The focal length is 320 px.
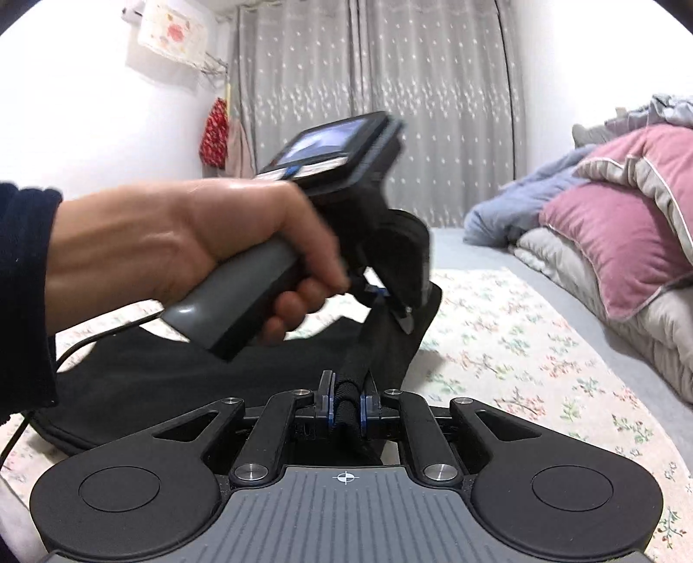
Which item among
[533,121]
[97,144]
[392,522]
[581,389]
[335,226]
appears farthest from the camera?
[533,121]

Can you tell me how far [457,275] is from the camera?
0.66m

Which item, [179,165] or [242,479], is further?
[179,165]

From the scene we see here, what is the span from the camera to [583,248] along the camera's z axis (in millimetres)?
437

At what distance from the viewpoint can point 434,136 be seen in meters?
2.13

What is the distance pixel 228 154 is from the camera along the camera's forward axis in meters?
2.27

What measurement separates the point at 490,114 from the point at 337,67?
48.90 inches

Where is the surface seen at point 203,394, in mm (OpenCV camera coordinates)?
(-144, 96, 275)

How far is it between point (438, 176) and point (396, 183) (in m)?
0.33

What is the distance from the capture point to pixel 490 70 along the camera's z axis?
6.121ft

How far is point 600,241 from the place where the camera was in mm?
364

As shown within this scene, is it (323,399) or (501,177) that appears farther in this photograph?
(501,177)

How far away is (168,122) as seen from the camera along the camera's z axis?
177.3 centimetres

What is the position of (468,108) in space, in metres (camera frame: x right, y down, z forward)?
(0.893, -1.441, 2.012)

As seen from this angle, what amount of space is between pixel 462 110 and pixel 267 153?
5.209 ft

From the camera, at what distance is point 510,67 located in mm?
1811

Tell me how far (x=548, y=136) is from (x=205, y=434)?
2358mm

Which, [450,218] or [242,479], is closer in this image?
[242,479]

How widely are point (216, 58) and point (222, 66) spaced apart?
0.350ft

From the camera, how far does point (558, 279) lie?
0.57 m

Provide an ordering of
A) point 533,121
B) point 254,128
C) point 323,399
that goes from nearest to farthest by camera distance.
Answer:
1. point 323,399
2. point 533,121
3. point 254,128

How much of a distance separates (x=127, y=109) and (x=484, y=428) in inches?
89.32

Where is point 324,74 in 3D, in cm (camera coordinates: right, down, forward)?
(-21.8, -175.6, 206.9)
